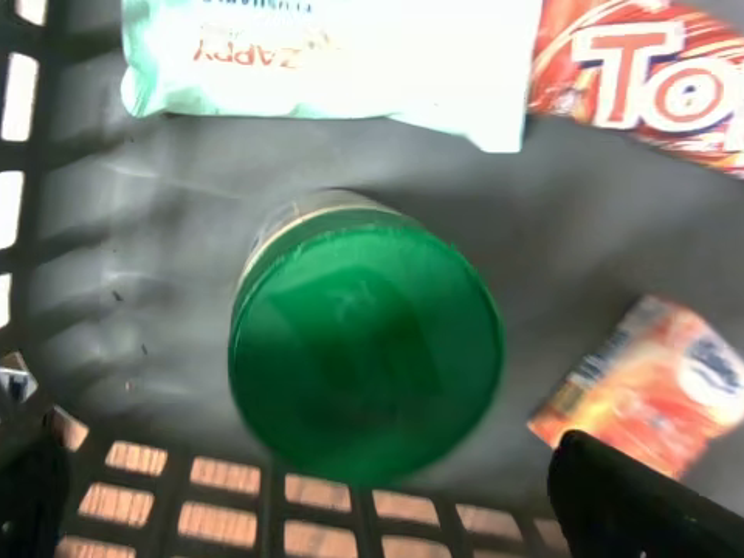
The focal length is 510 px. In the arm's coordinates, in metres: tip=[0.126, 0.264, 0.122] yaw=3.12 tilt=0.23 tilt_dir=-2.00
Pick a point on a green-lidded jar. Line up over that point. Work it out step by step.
Green-lidded jar: pixel (365, 351)
Spot straight below the gripper: (294, 406)
Offset right in the picture ≈ 0.016 m
Offset up in the picture ≈ 0.013 m
Picture right, in the arm's axes = (cos(yaw), sin(yaw)) = (cos(3.12), sin(3.12)) = (-1.000, 0.022)
Picture up, in the arm's axes = (-sin(yaw), cos(yaw)) = (-0.022, -1.000)
Move = offset right * picture right + offset up * picture up = 0.016 * (-1.000, 0.022) + 0.013 * (-0.022, -1.000) = (-0.016, -0.013) m
New position = tip + move = (0.126, 0.264) + (-0.016, -0.013) = (0.110, 0.251) m
Length of the move = sqrt((-0.016)^2 + (-0.013)^2) = 0.021 m
Lined up before the move (within 0.02 m)? 0.021 >= 0.02, so no
